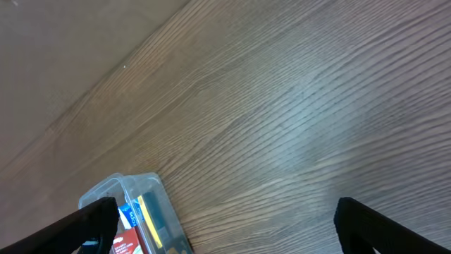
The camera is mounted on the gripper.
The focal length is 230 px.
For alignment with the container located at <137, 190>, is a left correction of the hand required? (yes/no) Yes
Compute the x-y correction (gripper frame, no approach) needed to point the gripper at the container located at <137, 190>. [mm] 161 millimetres left; 210 millimetres down
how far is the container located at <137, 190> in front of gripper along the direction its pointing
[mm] Around 259 millimetres
